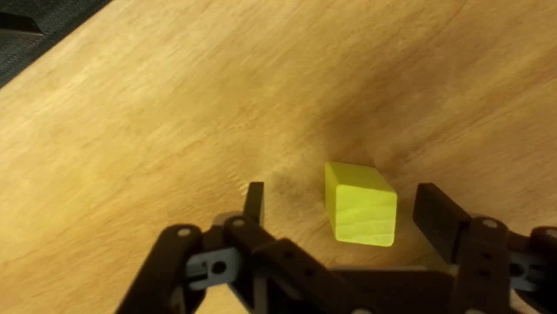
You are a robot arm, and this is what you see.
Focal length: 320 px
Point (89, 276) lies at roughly 19.7 centimetres from the camera.
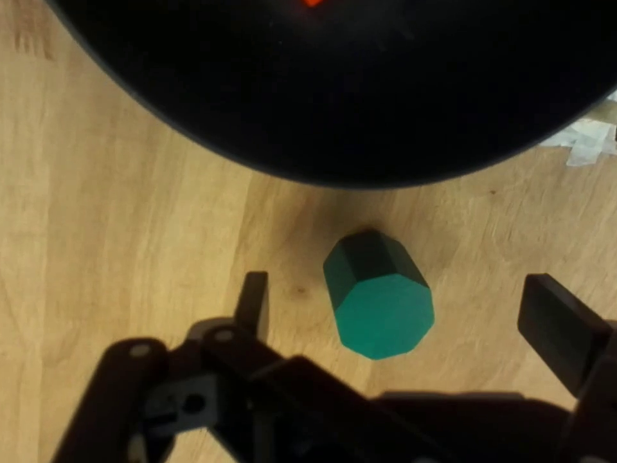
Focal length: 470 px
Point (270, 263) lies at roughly 20.7 centimetres from the camera.
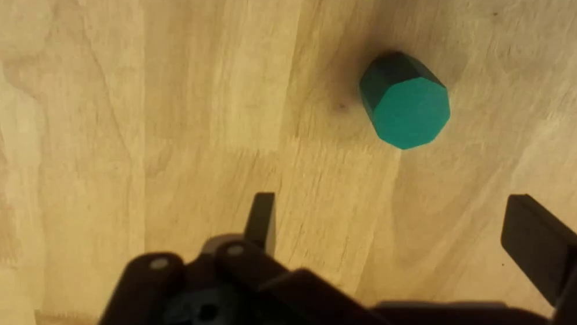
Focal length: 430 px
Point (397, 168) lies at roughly 26.5 centimetres from the camera.
